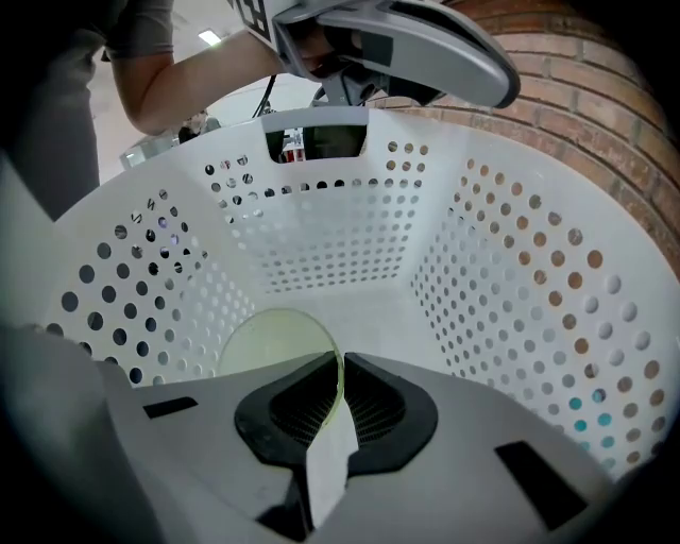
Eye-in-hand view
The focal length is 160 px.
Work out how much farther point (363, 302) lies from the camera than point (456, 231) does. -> I'd say 98 mm.
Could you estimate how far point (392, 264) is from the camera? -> Approximately 209 mm.
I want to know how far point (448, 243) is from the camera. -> Point (448, 243) sits about 141 mm away.
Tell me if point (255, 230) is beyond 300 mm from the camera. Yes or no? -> No.
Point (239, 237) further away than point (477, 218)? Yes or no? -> Yes.
